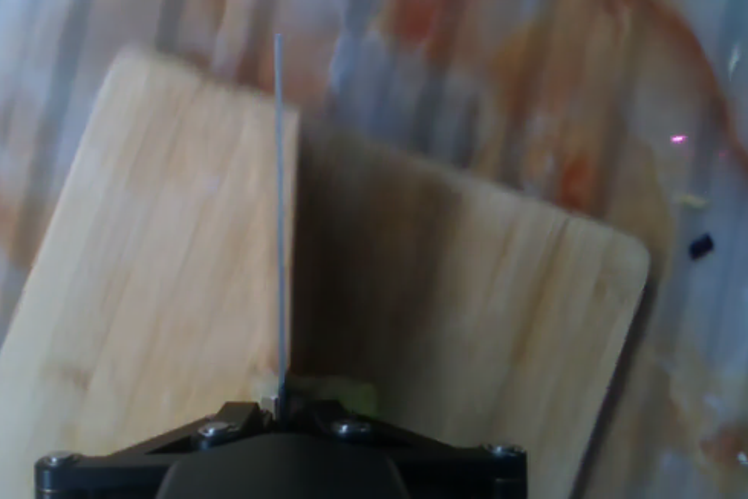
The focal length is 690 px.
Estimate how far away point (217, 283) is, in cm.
28.3
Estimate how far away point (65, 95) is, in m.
0.304
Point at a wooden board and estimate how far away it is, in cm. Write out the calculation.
Position in the image: (468, 290)
Endpoints: (296, 263), (610, 375)
Apparent size = √((610 - 296)² + (375 - 263)²) = 333 px
Real size ≈ 13.5 cm
Distance from the camera = focal length × real size / apparent size = 690 × 13.5 / 333 = 28.0 cm
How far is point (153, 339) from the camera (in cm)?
28.3
